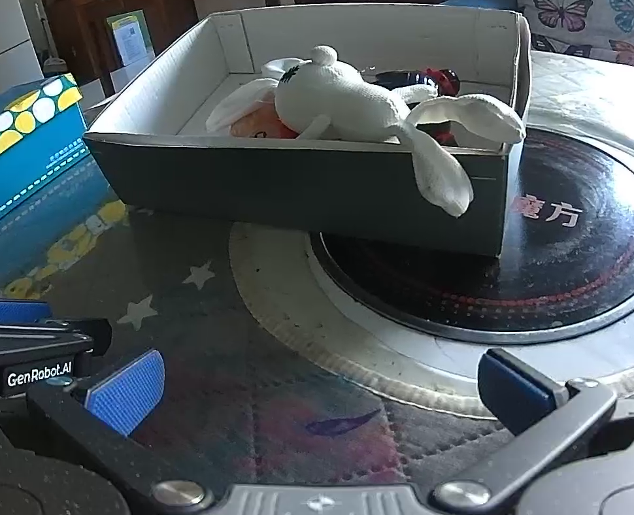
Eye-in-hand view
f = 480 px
pixel <21, 111> depth: 40.2cm
farther one between pixel <224, 76> and pixel <490, 29>: pixel <224, 76>
depth to pixel <400, 406>: 19.4cm
